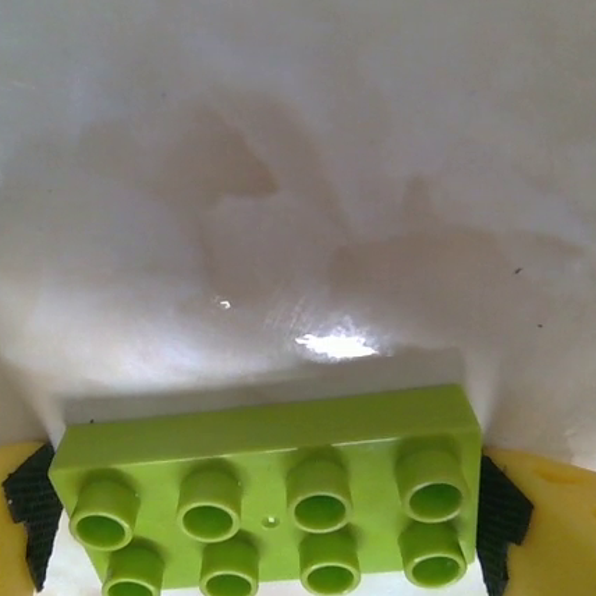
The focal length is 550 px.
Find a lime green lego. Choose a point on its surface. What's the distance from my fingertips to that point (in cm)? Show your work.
Where the fingertips would meet: at (264, 472), depth ≈ 9.4 cm
Lime green lego: at (322, 493), depth ≈ 7.7 cm
Forward = object depth − fingertip depth = 7.7 − 9.4 = -1.7 cm
Right of the fingertips ≈ 0.8 cm
Down from the fingertips ≈ -0.3 cm
Total distance = √(forward² + right² + down²) = √((-1.7)² + 0.8² + (-0.3)²) = 1.9 cm
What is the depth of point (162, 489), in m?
0.08
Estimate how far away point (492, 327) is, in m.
0.08
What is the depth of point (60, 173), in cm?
6.8
